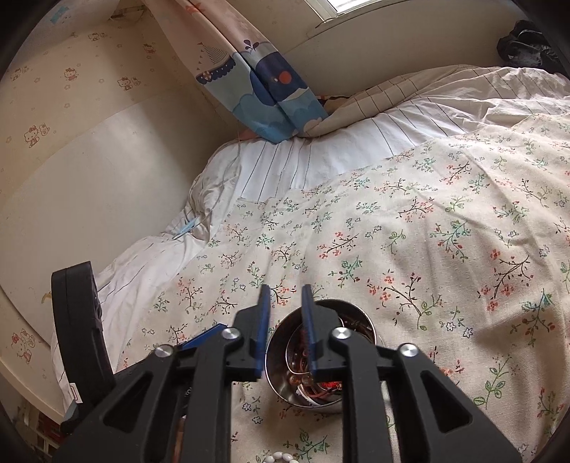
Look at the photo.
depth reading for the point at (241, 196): 0.612 meters
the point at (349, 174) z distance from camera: 0.449 meters
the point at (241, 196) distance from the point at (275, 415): 0.550 meters
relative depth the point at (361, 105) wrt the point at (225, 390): 0.567 meters
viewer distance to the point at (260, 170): 0.681 meters
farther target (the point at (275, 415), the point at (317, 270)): The point at (317, 270)
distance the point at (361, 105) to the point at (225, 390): 0.811 meters
